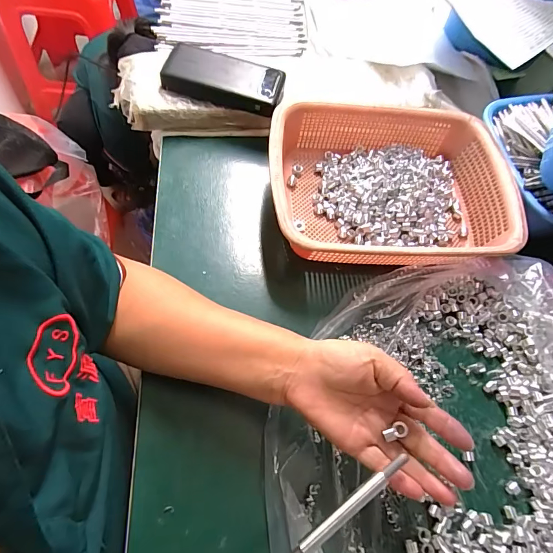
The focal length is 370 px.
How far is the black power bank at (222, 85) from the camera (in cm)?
49.7
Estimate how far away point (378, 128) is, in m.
0.422
